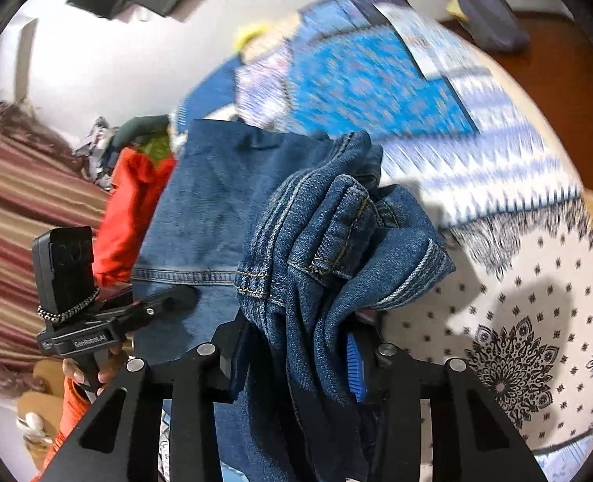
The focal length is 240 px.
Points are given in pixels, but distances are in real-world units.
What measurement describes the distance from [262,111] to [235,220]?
32.1cm

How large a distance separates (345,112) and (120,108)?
183.1 centimetres

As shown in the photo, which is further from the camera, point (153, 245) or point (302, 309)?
point (153, 245)

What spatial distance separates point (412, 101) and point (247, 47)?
1.750 feet

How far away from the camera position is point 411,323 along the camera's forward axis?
161 millimetres

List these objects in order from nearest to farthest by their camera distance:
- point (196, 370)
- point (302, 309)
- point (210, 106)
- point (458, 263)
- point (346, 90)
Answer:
point (196, 370) < point (302, 309) < point (458, 263) < point (346, 90) < point (210, 106)

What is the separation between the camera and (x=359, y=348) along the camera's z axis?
0.071 m

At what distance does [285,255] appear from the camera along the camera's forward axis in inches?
3.28

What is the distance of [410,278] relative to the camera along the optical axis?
0.077m

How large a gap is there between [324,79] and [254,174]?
26.4cm

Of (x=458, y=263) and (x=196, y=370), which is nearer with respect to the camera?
(x=196, y=370)

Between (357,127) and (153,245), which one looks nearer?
(153,245)

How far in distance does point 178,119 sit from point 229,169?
1.872 feet

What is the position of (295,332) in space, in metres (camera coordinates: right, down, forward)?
(0.000, 0.032, 0.080)

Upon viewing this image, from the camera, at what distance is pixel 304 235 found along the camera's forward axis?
84mm

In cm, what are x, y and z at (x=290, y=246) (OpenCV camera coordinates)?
(-0.2, 0.2, 8.4)

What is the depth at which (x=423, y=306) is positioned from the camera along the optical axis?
0.161m

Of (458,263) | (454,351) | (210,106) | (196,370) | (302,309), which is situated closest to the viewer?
(196,370)

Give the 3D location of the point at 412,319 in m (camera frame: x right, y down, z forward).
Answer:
(0.089, 0.060, 0.161)

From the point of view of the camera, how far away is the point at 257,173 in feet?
0.537

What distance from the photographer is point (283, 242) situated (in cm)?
8.3

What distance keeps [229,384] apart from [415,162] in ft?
0.790

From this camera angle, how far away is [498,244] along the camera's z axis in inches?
5.40
